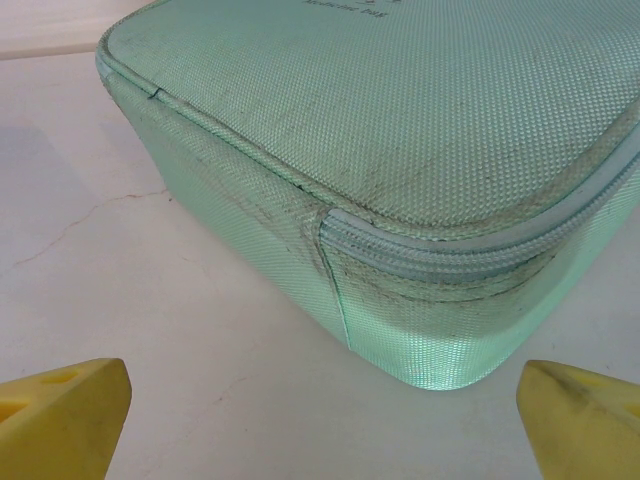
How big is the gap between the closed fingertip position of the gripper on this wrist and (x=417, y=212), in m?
0.05

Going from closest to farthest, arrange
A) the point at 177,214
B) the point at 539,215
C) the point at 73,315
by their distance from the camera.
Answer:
the point at 539,215, the point at 73,315, the point at 177,214

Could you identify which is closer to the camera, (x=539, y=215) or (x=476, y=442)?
(x=539, y=215)

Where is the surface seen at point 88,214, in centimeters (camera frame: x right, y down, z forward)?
(-15.5, -1.7, 26.4)

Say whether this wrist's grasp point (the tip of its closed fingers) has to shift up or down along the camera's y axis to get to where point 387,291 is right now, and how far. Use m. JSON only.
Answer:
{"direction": "up", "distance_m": 0.020}

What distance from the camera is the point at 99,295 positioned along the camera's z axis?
0.22 m

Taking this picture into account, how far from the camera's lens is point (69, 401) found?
0.243 feet

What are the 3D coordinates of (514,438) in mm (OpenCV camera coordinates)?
(70, 71, 139)

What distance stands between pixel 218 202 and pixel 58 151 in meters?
0.24

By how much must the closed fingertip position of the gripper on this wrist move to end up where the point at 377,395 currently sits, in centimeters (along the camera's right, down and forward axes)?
(2.2, 2.9, 6.3)

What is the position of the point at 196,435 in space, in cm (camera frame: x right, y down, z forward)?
(-5.0, 8.0, 16.0)

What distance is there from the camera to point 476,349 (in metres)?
0.12

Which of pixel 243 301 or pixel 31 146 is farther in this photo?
pixel 31 146

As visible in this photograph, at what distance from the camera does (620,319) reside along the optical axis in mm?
158

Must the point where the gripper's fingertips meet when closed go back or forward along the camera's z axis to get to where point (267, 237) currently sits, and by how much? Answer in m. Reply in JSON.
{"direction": "forward", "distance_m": 0.053}

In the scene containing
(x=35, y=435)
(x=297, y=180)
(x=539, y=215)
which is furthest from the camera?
(x=297, y=180)

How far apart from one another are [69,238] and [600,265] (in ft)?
0.97

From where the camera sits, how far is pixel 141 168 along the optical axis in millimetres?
286

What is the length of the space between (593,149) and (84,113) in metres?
0.40

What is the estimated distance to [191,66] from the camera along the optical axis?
0.567 ft

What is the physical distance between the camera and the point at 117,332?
0.20m

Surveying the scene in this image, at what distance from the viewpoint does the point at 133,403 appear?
17.3 cm

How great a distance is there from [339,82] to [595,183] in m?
0.09

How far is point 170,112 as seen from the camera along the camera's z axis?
0.534 feet

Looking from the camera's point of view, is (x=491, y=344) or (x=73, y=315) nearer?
(x=491, y=344)

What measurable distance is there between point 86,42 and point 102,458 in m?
0.55
